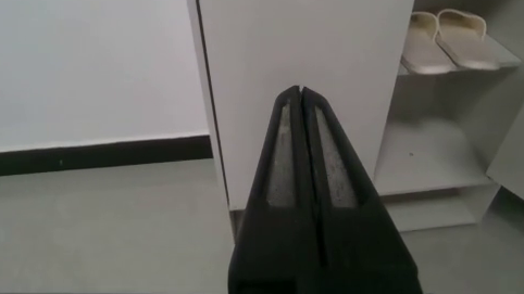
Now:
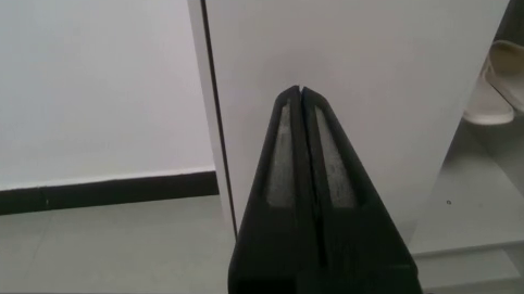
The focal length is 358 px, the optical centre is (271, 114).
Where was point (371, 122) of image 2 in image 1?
[327, 61]
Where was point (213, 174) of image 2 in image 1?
[208, 137]
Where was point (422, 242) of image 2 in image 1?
[385, 183]
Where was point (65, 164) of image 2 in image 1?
[77, 126]
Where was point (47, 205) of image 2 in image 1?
[60, 165]
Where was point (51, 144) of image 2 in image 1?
[65, 108]
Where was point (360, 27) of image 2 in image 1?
out of view
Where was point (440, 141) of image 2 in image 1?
[386, 81]
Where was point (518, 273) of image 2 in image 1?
[472, 218]
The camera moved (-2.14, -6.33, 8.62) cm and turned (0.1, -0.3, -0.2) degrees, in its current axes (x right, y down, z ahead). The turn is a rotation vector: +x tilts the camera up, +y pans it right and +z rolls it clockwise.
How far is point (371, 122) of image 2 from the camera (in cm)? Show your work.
In image 1: (327, 61)
Lens distortion: small
Without the rotation = (327, 61) rotated by (-0.1, 0.3, 0.2) degrees = (329, 62)
Disparity in y = 62 - 122 = -60 px
Pixels from centre = 62 - 114 = -52 px
Depth = (focal length × move down - pixels from centre × move ahead) / disparity = (358 × (-6.33) - (-52) × 8.62) / (-60) = (-2266.14 - (-448.24)) / (-60) = -1817.9 / (-60) = 30.3 cm
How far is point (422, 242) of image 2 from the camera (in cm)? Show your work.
In image 1: (385, 183)
Lens distortion: small
Without the rotation = (385, 183) rotated by (-0.1, 0.3, 0.2) degrees = (387, 184)
Disparity in y = 184 - 242 = -58 px
Pixels from centre = 184 - 114 = 70 px
Depth = (focal length × move down - pixels from centre × move ahead) / disparity = (358 × (-6.33) - 70 × 8.62) / (-58) = (-2266.14 - 603.4) / (-58) = -2869.54 / (-58) = 49.5 cm
